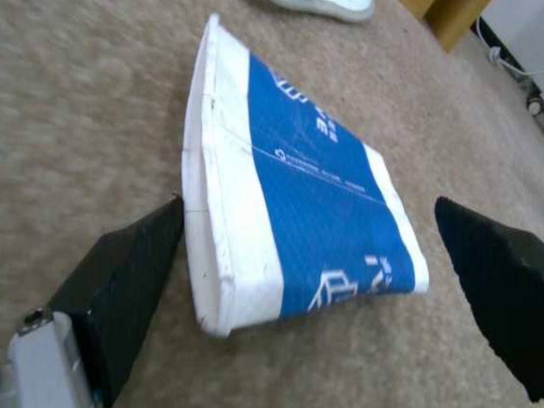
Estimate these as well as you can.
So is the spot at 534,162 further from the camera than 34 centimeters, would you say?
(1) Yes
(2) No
(1) Yes

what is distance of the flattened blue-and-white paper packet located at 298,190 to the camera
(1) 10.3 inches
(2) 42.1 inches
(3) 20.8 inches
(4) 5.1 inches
(4) 5.1 inches

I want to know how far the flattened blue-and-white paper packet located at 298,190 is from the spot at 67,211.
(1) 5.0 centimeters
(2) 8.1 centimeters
(2) 8.1 centimeters

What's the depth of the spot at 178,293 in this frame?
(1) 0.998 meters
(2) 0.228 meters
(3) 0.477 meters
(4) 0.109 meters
(4) 0.109 meters

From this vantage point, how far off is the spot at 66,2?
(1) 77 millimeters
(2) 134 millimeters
(2) 134 millimeters

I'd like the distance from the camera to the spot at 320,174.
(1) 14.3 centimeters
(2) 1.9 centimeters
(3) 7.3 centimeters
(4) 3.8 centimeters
(1) 14.3 centimeters

